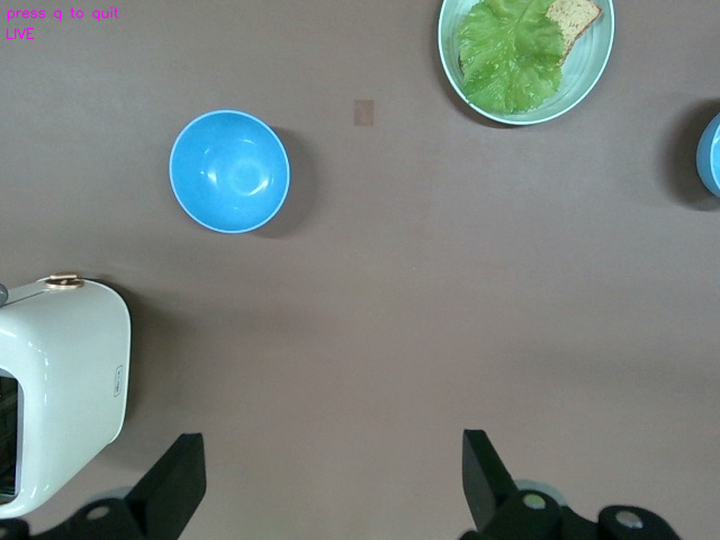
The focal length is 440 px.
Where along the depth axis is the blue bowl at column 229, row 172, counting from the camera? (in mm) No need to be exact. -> 525
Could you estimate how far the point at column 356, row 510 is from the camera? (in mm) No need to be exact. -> 626
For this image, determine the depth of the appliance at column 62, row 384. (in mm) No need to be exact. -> 444
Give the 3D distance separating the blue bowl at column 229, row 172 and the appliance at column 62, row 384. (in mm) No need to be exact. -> 289
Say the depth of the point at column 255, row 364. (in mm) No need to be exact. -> 584
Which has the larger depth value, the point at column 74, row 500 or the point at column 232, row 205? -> point at column 74, row 500
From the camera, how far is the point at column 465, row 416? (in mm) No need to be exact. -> 598
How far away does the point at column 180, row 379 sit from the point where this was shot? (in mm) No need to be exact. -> 588
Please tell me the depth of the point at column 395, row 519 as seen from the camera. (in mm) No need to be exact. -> 630
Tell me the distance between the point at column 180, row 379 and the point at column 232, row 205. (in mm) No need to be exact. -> 251
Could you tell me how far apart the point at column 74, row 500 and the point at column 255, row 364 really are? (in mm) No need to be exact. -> 343
